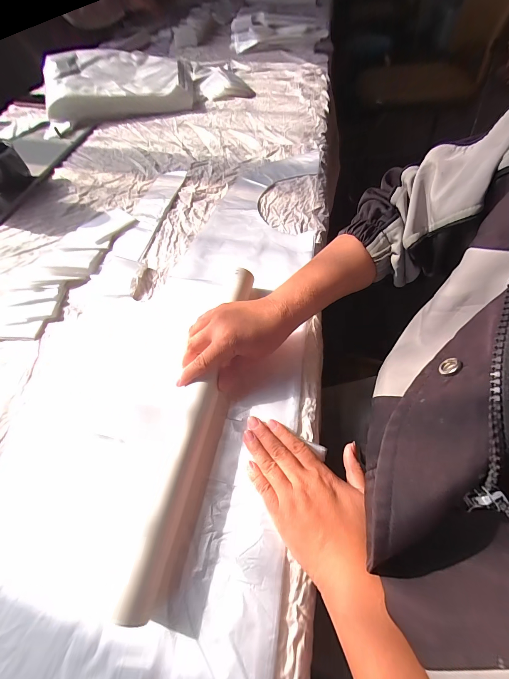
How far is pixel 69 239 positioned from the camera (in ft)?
1.61

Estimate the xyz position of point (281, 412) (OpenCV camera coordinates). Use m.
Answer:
(0.030, 0.080, 0.316)

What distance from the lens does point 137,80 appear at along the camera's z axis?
75.6 cm

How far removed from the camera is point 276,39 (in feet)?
3.25

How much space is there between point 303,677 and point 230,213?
0.57 m

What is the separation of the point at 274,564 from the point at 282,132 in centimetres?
78.6

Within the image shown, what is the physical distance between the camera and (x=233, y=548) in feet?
0.82

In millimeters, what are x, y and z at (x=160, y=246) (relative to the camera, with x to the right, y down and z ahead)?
(-159, -157, 483)

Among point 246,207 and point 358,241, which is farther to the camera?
point 246,207

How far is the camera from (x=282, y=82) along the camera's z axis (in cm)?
82.4

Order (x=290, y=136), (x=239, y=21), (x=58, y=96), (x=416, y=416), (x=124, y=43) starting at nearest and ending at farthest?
(x=416, y=416) < (x=290, y=136) < (x=58, y=96) < (x=239, y=21) < (x=124, y=43)

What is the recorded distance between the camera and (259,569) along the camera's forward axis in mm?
243

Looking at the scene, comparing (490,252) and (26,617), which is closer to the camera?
(490,252)

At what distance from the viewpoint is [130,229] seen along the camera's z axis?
501 millimetres

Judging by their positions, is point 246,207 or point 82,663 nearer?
point 82,663

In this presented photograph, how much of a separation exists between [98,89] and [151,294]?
69.1 cm

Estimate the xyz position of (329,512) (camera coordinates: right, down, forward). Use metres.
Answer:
(0.064, 0.148, 0.243)

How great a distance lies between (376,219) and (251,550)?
0.35m

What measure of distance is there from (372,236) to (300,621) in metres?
0.36

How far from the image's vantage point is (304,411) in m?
0.32

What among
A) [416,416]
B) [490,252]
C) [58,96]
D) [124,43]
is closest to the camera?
[416,416]

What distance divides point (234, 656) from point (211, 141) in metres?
0.81

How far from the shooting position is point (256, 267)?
444mm
